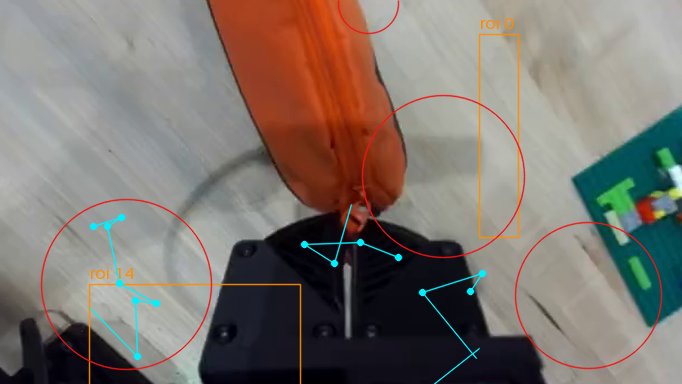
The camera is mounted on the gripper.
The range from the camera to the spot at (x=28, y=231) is 11.7 inches.
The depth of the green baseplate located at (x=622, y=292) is 14.0 inches.
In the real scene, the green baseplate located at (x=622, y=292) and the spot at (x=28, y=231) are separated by 18.9 inches, point to point.
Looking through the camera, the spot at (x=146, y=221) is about 12.0 inches away.
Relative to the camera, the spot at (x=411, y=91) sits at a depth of 12.0 inches.
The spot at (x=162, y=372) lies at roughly 12.9 inches from the camera.
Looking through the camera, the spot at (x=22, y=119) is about 11.2 inches away.
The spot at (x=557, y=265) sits 13.6 inches from the camera.
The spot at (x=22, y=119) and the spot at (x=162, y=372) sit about 8.4 inches from each other.
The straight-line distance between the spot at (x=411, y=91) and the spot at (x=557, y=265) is 7.6 inches.
